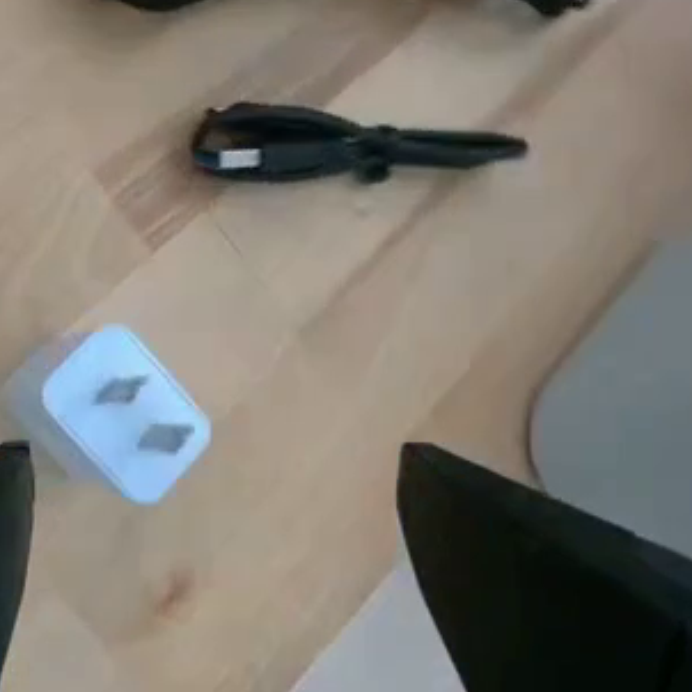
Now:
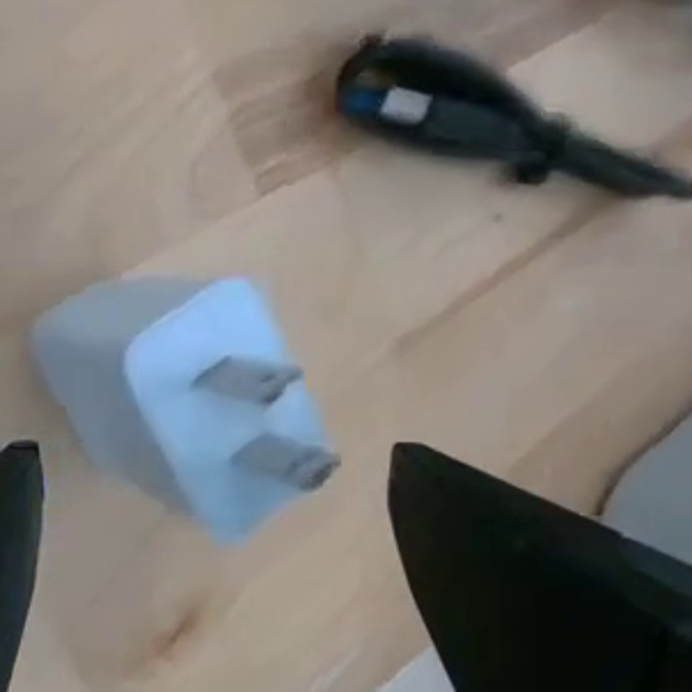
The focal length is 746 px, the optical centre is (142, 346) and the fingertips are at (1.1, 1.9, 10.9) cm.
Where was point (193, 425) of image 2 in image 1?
[103, 428]
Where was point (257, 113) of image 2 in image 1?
[137, 190]
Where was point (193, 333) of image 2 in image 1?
[88, 367]
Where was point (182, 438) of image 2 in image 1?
[98, 439]
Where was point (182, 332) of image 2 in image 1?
[80, 368]
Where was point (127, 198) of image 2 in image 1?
[50, 281]
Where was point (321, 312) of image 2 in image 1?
[226, 324]
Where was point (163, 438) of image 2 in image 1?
[84, 442]
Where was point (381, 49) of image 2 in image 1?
[219, 117]
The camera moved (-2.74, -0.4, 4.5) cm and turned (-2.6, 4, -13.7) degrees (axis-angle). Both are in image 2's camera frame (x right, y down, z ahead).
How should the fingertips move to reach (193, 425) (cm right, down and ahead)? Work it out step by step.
In image 1: (103, 428)
Lens distortion: small
Without the rotation = (103, 428) rotated by (2.6, -4, 13.7) degrees = (37, 377)
Parallax in x = 37 - 193 = -156 px
Pixels from centre = 37 - 142 = -105 px
Depth = (focal length * move right - pixels from centre * move ahead) / parallax = (746 * (-2.74) - (-105) * 4.5) / (-156) = (-2044.04 - (-472.5)) / (-156) = -1571.54 / (-156) = 10.1 cm
Right of the camera = (x - centre x) * depth / focal length = (193 - 142) * 10.1 / 746 = 0.7 cm
Down from the camera = (y - centre y) * depth / focal length = (425 - 346) * 10.1 / 746 = 1.1 cm
From the fingertips = (right, down, depth) - fingertips = (0.7, 1.1, 10.1) - (1.1, 1.9, 10.9) = (-0.4, -0.8, -0.8) cm
Would the fingertips close on that exact spot? maybe
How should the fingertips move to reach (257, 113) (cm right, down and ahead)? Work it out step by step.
In image 1: (137, 190)
Lens distortion: small
Without the rotation = (137, 190) rotated by (2.6, -4, 13.7) degrees = (127, 151)
Parallax in x = 127 - 257 = -130 px
Pixels from centre = 127 - 142 = -15 px
Depth = (focal length * move right - pixels from centre * move ahead) / parallax = (746 * (-2.74) - (-15) * 4.5) / (-130) = (-2044.04 - (-67.5)) / (-130) = -1976.54 / (-130) = 15.2 cm
Right of the camera = (x - centre x) * depth / focal length = (257 - 142) * 15.2 / 746 = 2.3 cm
Down from the camera = (y - centre y) * depth / focal length = (113 - 346) * 15.2 / 746 = -4.7 cm
From the fingertips = (right, down, depth) - fingertips = (2.3, -4.7, 15.2) - (1.1, 1.9, 10.9) = (1.2, -6.6, 4.3) cm
Would the fingertips close on that exact spot? no
